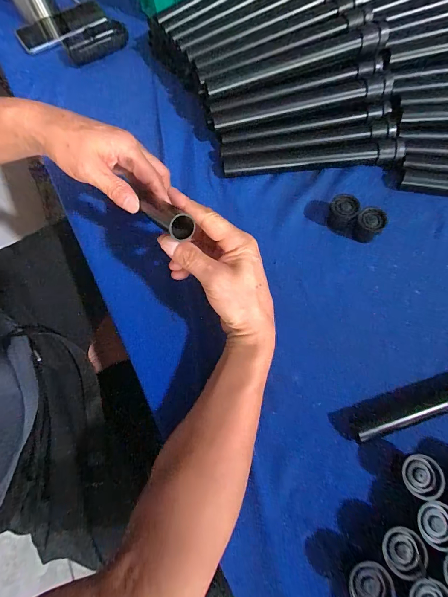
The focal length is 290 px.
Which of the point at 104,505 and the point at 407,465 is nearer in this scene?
the point at 407,465

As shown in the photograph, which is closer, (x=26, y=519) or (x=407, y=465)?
(x=407, y=465)

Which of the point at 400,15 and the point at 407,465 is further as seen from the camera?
the point at 400,15

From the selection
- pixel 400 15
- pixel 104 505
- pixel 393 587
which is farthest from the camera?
pixel 400 15

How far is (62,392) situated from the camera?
0.407m

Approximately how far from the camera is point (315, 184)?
41.3 cm

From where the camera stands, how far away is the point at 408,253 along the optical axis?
375 mm

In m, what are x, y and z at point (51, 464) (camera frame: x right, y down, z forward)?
(-0.220, 0.212, 0.376)

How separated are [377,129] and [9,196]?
1.114m

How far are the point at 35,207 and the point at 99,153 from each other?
3.101ft

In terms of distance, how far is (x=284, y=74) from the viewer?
41.0 cm

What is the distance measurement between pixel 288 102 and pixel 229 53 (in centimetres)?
11.2

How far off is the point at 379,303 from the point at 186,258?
0.238 m

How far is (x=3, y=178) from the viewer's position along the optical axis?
0.998 m

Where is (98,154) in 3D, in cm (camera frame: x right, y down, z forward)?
(-12.3, -14.1, 28.7)

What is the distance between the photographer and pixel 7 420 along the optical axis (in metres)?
0.286

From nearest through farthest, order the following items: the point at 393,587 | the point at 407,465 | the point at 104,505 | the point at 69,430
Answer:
the point at 393,587 → the point at 407,465 → the point at 104,505 → the point at 69,430

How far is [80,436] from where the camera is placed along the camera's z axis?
15.42 inches

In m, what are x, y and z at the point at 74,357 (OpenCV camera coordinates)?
(-0.220, 0.087, 0.432)

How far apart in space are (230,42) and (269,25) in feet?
0.205

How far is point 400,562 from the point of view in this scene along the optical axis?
0.239m

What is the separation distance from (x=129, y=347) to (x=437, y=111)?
1.699 ft

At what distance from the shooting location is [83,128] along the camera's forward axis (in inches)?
11.08
